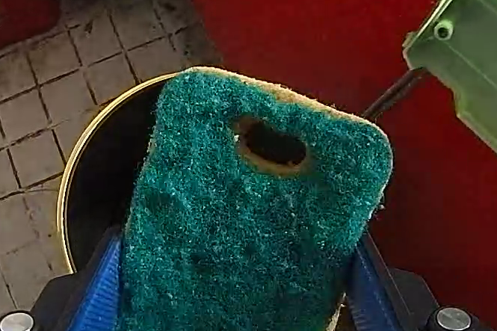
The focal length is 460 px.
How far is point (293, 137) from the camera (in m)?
0.113
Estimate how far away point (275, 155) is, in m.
0.114
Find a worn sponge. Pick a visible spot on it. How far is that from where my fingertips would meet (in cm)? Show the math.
Where the fingertips would meet: at (229, 239), depth ≈ 13.1 cm
Worn sponge: at (258, 185), depth ≈ 10.8 cm
Forward = object depth - fingertip depth = 10.8 - 13.1 = -2.3 cm
Right of the fingertips ≈ 0.7 cm
Down from the fingertips ≈ -1.9 cm
Distance = sqrt(forward^2 + right^2 + down^2) = sqrt((-2.3)^2 + 0.7^2 + (-1.9)^2) = 3.1 cm
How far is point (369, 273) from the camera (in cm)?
9.4
